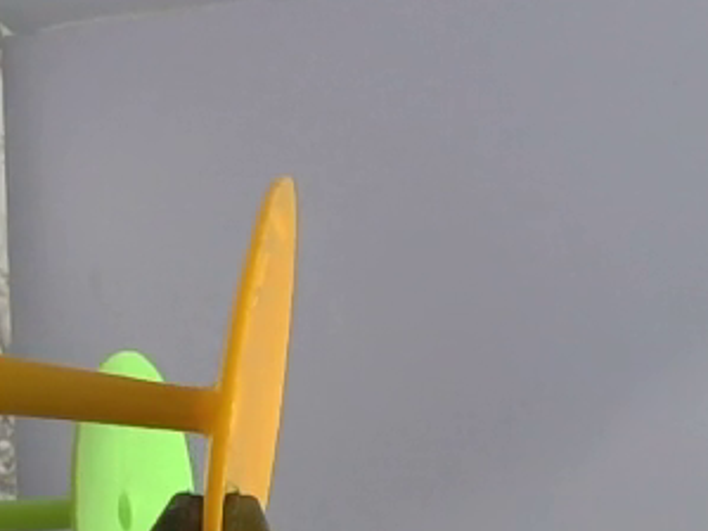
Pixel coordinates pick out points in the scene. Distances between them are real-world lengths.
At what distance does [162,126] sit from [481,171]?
1.027 ft

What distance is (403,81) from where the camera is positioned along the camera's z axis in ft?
2.958

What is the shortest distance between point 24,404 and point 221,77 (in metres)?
0.816

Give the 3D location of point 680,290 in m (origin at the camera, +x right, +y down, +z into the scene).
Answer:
(0.280, 0.024, 0.834)

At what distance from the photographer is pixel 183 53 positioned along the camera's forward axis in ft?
3.070

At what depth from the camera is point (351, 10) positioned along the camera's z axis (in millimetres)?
919

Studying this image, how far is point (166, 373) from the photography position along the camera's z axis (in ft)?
2.918

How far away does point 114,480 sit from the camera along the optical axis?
203 mm

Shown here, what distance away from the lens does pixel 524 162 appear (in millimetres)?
873

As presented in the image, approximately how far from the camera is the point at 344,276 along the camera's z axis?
0.882m

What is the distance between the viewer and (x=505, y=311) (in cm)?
85.4

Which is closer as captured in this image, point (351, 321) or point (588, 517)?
point (588, 517)

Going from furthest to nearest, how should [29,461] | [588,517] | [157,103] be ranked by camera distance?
[157,103]
[29,461]
[588,517]

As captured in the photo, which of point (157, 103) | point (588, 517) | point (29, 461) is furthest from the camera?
point (157, 103)

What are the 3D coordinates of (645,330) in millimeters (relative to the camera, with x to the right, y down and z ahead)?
(251, 59, 833)

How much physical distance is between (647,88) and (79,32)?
21.52 inches

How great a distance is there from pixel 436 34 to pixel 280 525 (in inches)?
18.84

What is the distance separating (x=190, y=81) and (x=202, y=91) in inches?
0.62

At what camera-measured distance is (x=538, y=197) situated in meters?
0.866

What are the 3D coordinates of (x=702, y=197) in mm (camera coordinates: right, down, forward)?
(297, -55, 845)

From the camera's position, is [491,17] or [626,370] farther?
[491,17]

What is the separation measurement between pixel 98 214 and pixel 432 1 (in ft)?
1.237
